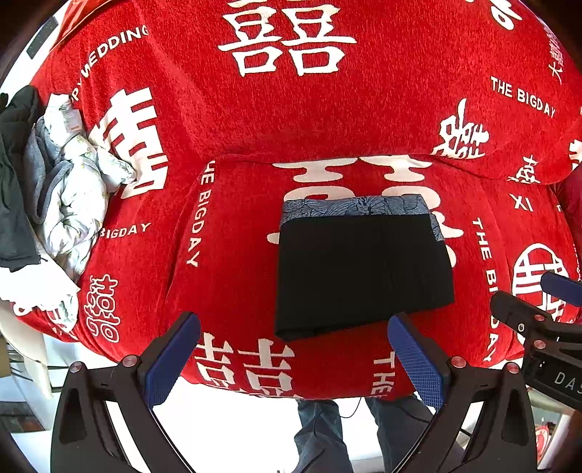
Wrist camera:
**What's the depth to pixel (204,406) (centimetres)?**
76.2

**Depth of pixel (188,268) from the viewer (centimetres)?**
41.9

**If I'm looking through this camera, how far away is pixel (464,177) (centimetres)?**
43.0

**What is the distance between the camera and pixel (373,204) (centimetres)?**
33.7

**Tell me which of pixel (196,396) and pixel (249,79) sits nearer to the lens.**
pixel (249,79)

